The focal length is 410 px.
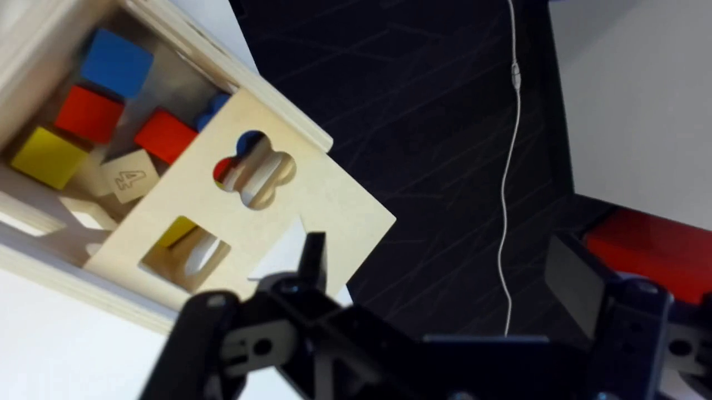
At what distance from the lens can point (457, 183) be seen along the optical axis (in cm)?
138.1

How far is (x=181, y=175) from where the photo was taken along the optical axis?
0.211 m

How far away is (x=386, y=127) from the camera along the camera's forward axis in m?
1.214

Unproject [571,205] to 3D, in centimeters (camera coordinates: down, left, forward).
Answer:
(1.5, -86.5, 166.0)

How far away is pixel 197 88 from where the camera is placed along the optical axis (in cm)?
29.6

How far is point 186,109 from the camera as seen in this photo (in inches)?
11.72

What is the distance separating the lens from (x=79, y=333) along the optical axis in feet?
1.077

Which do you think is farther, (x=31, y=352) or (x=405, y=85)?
(x=405, y=85)

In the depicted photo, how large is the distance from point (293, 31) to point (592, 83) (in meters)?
0.898

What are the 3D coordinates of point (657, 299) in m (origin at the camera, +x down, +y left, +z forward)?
(0.027, -0.081, 0.111)

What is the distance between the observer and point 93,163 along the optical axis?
28.0 centimetres

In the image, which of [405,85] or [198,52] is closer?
[198,52]

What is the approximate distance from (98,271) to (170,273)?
0.042 metres

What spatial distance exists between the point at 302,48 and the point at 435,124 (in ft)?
1.556

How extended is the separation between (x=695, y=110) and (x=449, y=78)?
630mm

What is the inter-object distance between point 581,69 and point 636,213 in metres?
0.793

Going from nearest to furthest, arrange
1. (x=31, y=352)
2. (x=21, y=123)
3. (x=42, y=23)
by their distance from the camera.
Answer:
(x=42, y=23) < (x=21, y=123) < (x=31, y=352)

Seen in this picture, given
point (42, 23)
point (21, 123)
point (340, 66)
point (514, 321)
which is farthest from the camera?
point (514, 321)

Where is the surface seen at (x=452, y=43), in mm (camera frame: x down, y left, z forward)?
(-478, -282, 1228)

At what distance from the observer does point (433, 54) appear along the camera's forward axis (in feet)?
3.974

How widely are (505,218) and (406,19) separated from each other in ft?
2.632

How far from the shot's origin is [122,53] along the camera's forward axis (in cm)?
23.3

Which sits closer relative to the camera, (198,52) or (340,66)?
(198,52)
